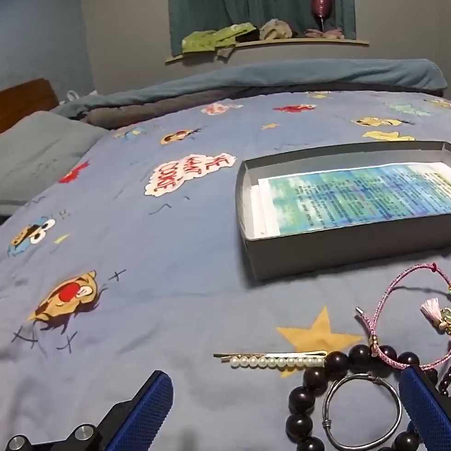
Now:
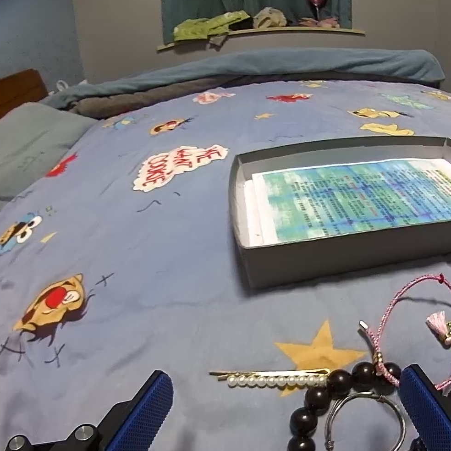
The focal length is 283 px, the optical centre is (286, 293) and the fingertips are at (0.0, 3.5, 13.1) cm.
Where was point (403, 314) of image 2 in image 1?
[399, 302]
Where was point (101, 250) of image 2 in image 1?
[113, 250]
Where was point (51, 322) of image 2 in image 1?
[64, 313]
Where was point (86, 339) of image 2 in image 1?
[98, 327]
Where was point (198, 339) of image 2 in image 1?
[204, 325]
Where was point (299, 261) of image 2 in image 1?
[299, 254]
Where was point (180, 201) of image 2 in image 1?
[190, 205]
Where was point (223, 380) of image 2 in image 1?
[226, 361]
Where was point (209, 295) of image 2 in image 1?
[216, 287]
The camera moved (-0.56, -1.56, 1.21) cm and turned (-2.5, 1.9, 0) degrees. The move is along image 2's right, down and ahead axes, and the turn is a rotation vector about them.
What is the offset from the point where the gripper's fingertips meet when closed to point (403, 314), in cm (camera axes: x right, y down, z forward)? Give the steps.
In image 1: (399, 302)
Lens distortion: small
Corrected for the turn = (399, 302) rotated by (2.5, -1.9, 0) degrees = (388, 290)
Disparity in y = 290 - 314 = -24 px
Pixels from centre = 290 - 293 = -3 px
Depth = (focal length * move down - pixels from centre * move ahead) / disparity = (283 * (-1.56) - (-3) * 1.21) / (-24) = (-441.48 - (-3.63)) / (-24) = -437.85 / (-24) = 18.2 cm
Right of the camera ≈ 8.1 cm
Down from the camera ≈ 1.5 cm
From the fingertips = (right, down, depth) - fingertips = (8.1, 1.5, 18.2) - (0.0, 3.5, 13.1) = (8.1, -2.0, 5.1) cm
Would the fingertips close on that exact spot? no
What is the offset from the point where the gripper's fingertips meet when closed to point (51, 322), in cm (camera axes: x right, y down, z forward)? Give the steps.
In image 1: (64, 313)
Lens distortion: too large to triangulate
Estimated depth ≈ 18.2 cm
Right of the camera ≈ -20.5 cm
Down from the camera ≈ 2.6 cm
From the fingertips = (right, down, depth) - fingertips = (-20.5, 2.6, 18.2) - (0.0, 3.5, 13.1) = (-20.5, -0.9, 5.1) cm
Would the fingertips close on that exact spot? no
